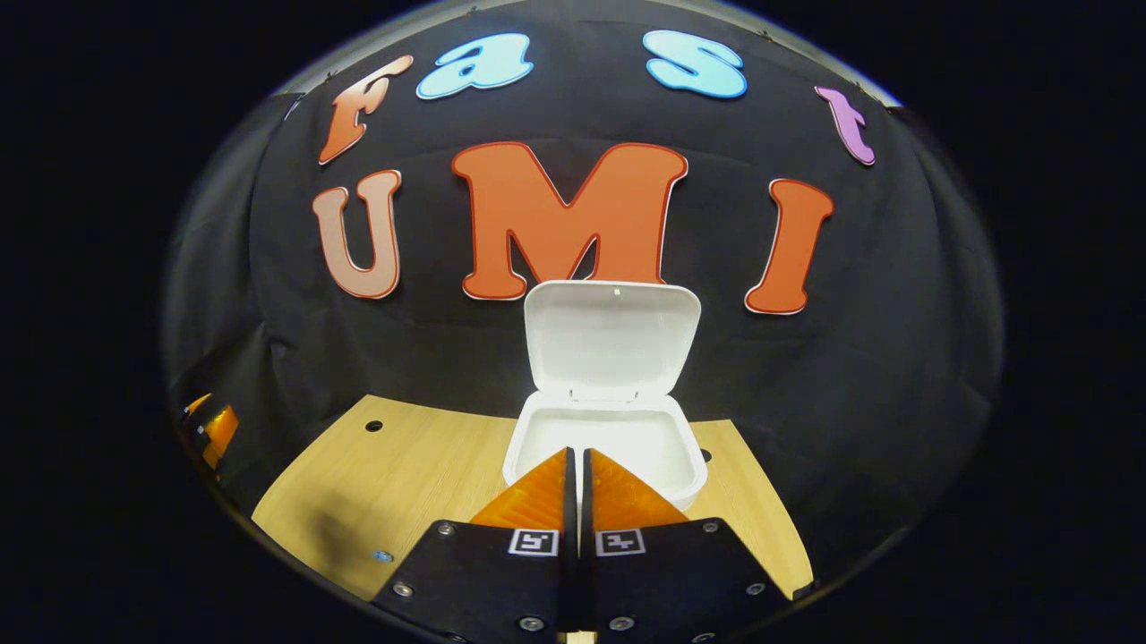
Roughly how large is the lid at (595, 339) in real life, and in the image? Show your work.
Actual size ~ 20.2 cm
Edges: (527, 337), (690, 344)
Size in pixels = sqrt((690 - 527)**2 + (344 - 337)**2) = 163 px
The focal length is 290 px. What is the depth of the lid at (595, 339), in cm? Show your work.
Distance from the camera = focal length * actual size / size in pixels = 290 * 20.2 / 163 = 35.9 cm
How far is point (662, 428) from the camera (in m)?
0.358
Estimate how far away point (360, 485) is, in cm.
39.5
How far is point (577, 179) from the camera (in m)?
0.370
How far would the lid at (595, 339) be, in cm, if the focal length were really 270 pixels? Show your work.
Distance from the camera = focal length * actual size / size in pixels = 270 * 20.2 / 163 = 33.5 cm
